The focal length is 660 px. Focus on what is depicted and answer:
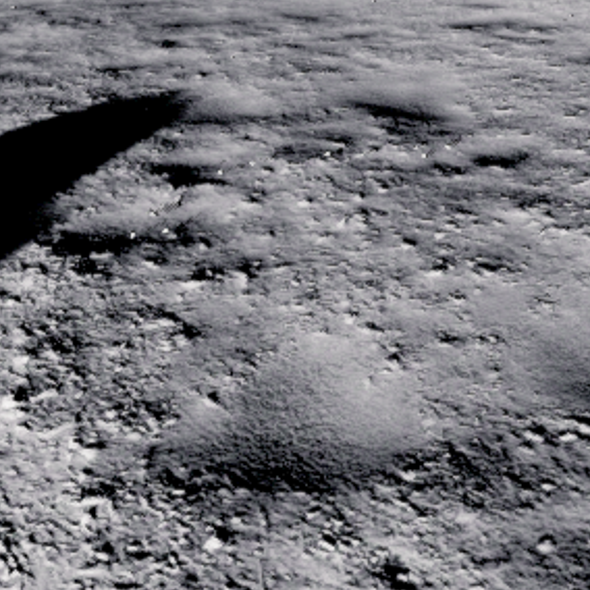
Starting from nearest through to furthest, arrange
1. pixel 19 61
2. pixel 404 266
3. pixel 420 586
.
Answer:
pixel 420 586
pixel 404 266
pixel 19 61

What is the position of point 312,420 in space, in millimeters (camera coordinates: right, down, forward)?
(93, 516, 2790)

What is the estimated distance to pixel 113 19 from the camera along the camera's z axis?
1021cm

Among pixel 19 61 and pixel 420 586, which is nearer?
pixel 420 586

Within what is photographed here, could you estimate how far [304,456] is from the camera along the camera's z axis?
264 cm

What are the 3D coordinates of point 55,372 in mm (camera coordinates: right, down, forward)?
(-1051, 350, 3309)

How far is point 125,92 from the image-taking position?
6966 mm

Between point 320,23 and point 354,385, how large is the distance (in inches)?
279

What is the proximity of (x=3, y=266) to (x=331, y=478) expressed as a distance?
102 inches

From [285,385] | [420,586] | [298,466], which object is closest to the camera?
[420,586]

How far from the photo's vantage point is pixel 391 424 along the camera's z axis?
8.84 ft

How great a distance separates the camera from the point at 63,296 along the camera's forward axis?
3.86 m

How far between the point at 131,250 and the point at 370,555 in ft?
8.43

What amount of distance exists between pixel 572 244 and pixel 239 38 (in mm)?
6074

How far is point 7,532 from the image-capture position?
102 inches

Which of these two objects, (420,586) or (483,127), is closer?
(420,586)

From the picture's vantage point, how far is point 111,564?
7.88 feet

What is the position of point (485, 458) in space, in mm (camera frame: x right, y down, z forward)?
(736, 625, 2471)

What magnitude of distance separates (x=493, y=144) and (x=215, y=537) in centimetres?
368

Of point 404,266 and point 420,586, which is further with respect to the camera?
point 404,266

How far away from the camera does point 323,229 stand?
4130 mm

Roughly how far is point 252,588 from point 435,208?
2676 mm

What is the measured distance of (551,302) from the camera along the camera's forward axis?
3.20 meters
